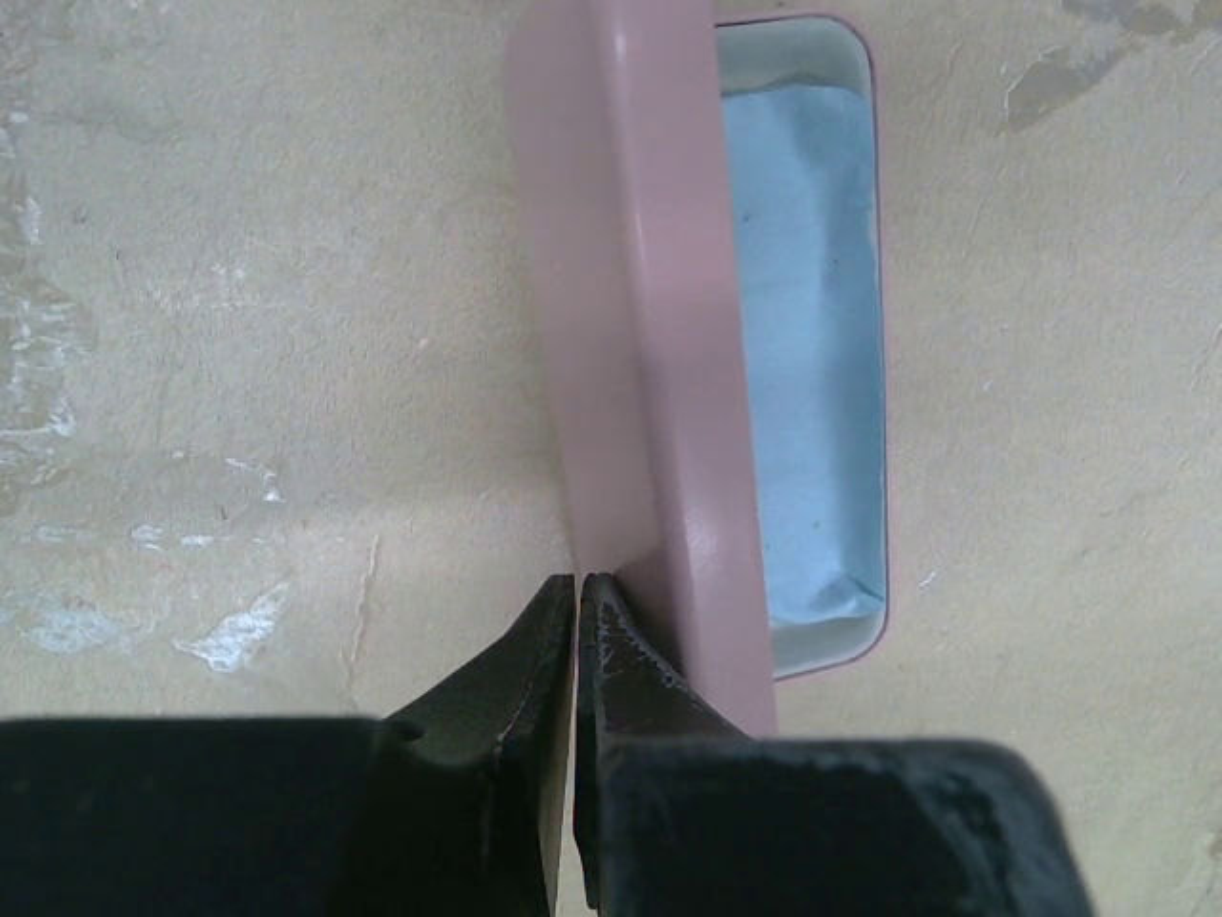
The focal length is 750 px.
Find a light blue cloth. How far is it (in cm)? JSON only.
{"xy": [799, 142], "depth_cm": 17.2}
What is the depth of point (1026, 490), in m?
0.22
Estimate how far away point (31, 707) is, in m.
0.18
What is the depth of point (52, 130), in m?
0.15
